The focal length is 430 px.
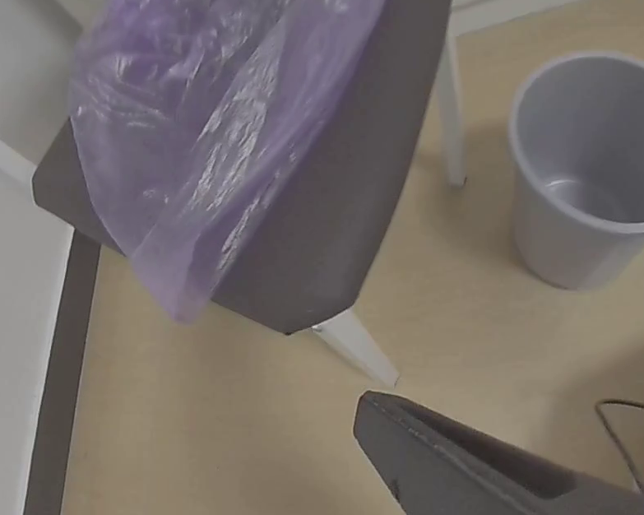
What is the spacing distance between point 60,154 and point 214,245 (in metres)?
0.275

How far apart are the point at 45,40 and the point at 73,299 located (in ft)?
2.022

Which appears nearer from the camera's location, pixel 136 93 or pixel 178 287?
pixel 178 287

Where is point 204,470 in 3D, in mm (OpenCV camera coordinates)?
(-167, 349, 650)

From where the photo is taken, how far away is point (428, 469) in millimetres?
82

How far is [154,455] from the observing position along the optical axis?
2.221ft

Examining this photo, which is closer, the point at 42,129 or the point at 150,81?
the point at 150,81

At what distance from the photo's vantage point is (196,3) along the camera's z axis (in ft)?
1.140

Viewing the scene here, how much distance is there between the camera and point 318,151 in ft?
0.881

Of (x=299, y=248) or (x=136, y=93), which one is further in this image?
(x=136, y=93)

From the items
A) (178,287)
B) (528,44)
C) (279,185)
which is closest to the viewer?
(178,287)

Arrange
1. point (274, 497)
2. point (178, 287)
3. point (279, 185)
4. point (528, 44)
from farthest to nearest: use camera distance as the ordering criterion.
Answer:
1. point (528, 44)
2. point (274, 497)
3. point (279, 185)
4. point (178, 287)

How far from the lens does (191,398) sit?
2.310 ft

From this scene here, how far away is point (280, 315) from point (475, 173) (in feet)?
1.892

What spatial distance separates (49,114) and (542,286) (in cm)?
99.7

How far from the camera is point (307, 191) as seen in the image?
0.856 ft

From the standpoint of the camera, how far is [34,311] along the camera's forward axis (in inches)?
26.99

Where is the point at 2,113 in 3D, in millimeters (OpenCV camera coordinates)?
(-626, -284, 656)

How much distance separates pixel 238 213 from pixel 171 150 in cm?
9.5

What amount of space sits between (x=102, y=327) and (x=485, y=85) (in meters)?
0.888

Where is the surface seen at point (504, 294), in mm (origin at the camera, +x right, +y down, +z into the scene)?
(266, 56, 643)

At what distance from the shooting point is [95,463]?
692 millimetres

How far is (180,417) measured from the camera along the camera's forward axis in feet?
2.277
